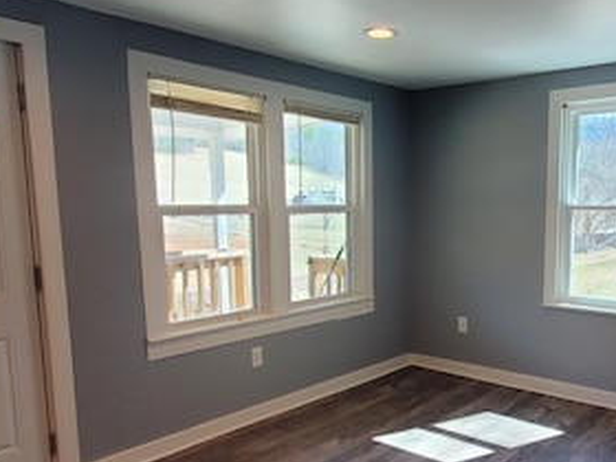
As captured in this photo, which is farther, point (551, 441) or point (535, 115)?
point (535, 115)

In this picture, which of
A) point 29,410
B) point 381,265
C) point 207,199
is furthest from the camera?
point 381,265

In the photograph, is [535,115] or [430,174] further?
[430,174]

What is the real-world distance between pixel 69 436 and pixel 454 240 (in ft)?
9.27

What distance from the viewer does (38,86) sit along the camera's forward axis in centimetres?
295

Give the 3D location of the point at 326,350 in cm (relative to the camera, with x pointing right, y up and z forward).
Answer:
(17, -88, 414)

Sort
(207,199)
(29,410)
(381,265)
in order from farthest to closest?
(381,265), (207,199), (29,410)

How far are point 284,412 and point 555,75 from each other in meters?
2.89

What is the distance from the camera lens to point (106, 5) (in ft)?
9.89

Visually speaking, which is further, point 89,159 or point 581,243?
point 581,243

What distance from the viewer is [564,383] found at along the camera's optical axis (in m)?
3.72

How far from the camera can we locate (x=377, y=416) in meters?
3.65

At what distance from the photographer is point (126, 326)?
320cm

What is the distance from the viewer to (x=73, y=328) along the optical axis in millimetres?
3040

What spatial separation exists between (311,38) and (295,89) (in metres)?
0.60

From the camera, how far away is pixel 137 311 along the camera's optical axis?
3.24 metres

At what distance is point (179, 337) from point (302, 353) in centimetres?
94

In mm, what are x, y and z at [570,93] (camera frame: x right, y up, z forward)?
(1747, 903, 3607)

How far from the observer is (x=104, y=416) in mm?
3126

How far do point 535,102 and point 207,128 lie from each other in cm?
215

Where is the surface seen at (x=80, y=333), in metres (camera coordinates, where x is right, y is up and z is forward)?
(-1.05, -0.52, 3.06)

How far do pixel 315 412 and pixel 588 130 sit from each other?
2.63m

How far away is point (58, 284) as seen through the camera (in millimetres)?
2988
